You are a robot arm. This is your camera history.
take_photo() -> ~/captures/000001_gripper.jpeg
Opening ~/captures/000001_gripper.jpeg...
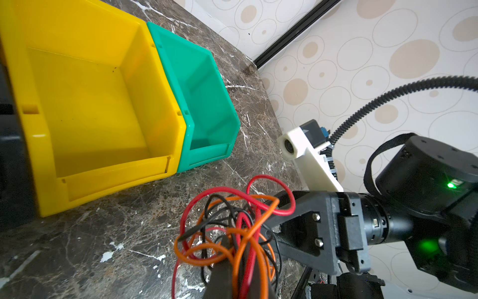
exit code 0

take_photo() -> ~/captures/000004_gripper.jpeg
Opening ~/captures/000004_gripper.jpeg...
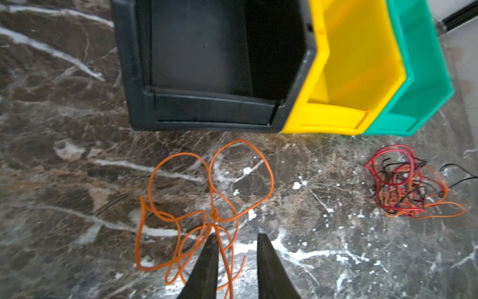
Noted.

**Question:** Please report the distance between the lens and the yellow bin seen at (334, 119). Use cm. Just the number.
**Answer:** 17.3

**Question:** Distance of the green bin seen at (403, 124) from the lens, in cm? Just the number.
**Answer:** 22.9

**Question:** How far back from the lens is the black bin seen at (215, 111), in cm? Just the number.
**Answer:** 12.4

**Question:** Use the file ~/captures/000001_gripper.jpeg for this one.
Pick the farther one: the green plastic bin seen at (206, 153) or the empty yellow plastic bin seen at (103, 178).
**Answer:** green plastic bin

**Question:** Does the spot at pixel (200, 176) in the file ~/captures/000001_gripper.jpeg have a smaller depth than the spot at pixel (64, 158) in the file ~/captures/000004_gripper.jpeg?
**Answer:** No.

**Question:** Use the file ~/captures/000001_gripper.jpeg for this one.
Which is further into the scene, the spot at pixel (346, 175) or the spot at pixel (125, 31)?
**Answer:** spot at pixel (346, 175)

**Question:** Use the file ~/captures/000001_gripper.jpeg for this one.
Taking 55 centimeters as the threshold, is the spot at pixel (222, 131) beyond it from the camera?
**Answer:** No.

